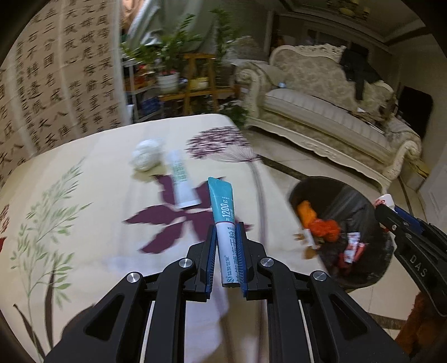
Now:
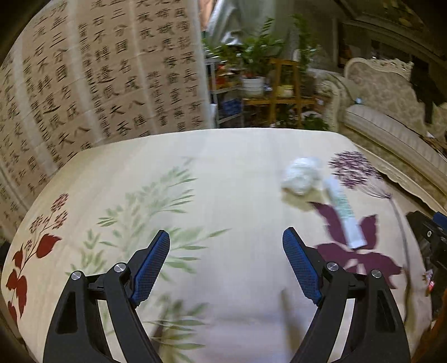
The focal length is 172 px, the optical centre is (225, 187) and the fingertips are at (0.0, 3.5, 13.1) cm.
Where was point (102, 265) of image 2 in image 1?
[27, 245]
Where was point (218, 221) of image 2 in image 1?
[87, 199]
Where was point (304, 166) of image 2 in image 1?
[144, 146]
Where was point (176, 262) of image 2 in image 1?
[62, 229]
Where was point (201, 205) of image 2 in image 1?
[80, 190]
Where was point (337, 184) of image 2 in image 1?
[182, 156]
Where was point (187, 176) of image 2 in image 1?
[77, 172]
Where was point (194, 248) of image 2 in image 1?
[72, 219]
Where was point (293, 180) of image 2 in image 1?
[134, 159]
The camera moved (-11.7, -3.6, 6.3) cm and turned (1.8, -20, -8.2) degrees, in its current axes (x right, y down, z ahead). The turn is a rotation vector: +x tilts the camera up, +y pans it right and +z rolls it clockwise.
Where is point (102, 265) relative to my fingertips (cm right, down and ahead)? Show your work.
In image 1: (27, 245)
Lens distortion: too large to triangulate
Depth by eye ≈ 14.1 cm
Right of the camera ≈ -13.8 cm
Down from the camera ≈ 8.8 cm
Offset = (right, down, depth) - fingertips = (-13.8, 8.8, 14.1) - (0.0, 3.5, 13.1) = (-13.8, 5.3, 1.0) cm
Is that point where the fingertips would close? no
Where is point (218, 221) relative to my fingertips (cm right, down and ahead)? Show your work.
In image 1: (87, 199)
Lens distortion: too large to triangulate
Depth by eye ≈ 18.2 cm
Right of the camera = (x - centre x) × depth / focal length = (218 - 225) × 18.2 / 172 = -0.7 cm
Down from the camera = (y - centre y) × depth / focal length = (221 - 187) × 18.2 / 172 = 3.6 cm
Offset = (right, down, depth) - fingertips = (-0.7, 3.6, 18.2) - (0.0, 3.5, 13.1) = (-0.7, 0.1, 5.1) cm
Is that point where the fingertips would close? no
